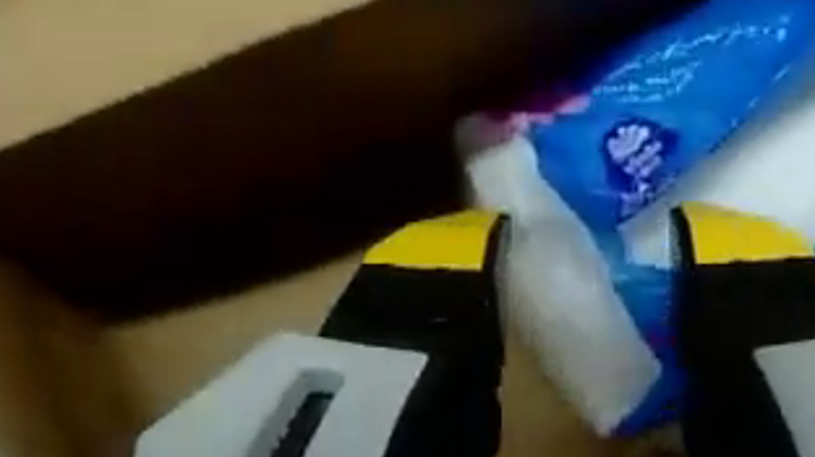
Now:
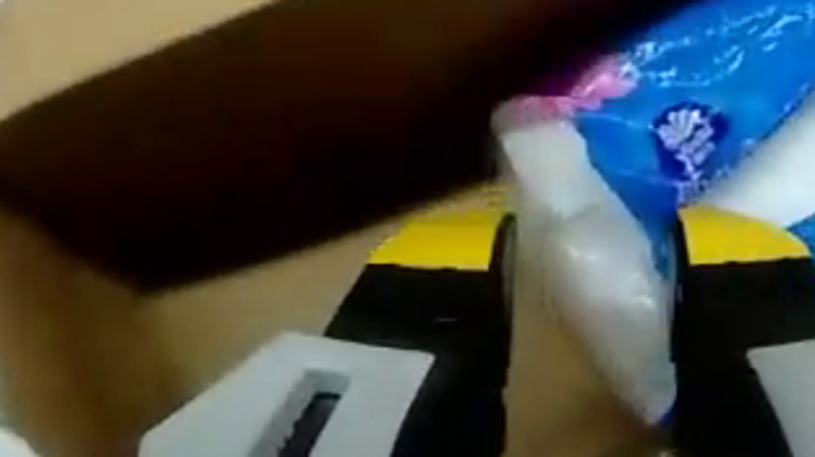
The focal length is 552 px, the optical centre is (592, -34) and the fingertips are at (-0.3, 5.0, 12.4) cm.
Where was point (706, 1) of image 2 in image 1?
[663, 27]
